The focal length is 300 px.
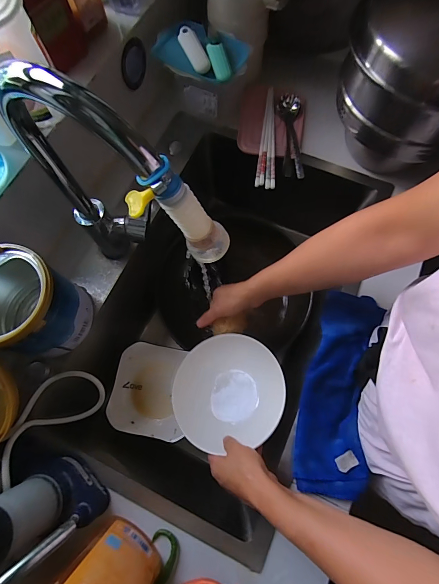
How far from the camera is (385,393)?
323mm

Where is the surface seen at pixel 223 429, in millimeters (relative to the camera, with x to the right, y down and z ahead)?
(6, 213, 470)

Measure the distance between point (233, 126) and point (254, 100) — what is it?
8.4 centimetres

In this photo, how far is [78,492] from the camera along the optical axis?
38.9 centimetres

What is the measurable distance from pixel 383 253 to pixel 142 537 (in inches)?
18.01

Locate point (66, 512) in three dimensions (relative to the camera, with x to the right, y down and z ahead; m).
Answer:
(-0.184, 0.267, 0.367)

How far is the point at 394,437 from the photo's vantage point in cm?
29.0

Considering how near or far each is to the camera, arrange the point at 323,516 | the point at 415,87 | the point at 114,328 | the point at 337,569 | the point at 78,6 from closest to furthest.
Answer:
the point at 337,569, the point at 323,516, the point at 415,87, the point at 78,6, the point at 114,328

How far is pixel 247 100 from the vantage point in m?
0.629

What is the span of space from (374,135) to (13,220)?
0.577m

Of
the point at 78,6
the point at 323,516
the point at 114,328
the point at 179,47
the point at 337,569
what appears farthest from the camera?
the point at 114,328

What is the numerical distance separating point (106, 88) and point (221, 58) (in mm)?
205

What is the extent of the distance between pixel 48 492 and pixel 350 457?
38.2cm

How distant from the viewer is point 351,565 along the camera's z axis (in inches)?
11.14

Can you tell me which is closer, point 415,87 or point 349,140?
point 415,87

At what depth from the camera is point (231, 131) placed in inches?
24.07

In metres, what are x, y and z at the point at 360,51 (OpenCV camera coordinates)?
(0.192, -0.327, 0.414)

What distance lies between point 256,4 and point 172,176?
0.495 metres

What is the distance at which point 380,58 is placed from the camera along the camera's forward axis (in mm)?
408

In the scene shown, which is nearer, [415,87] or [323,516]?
[323,516]

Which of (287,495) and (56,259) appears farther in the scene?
(56,259)

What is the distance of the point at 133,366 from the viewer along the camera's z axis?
0.592 m

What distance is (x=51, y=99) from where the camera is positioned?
20.7cm
